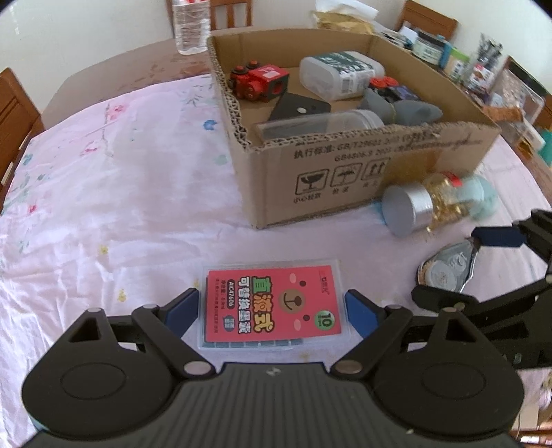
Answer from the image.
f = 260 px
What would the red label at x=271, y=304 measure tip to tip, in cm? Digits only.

7.5

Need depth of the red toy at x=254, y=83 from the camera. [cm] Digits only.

22.7

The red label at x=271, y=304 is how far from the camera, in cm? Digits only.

14.1

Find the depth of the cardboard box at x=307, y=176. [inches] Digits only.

5.7

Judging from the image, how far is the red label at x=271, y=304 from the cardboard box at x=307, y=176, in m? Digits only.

0.076

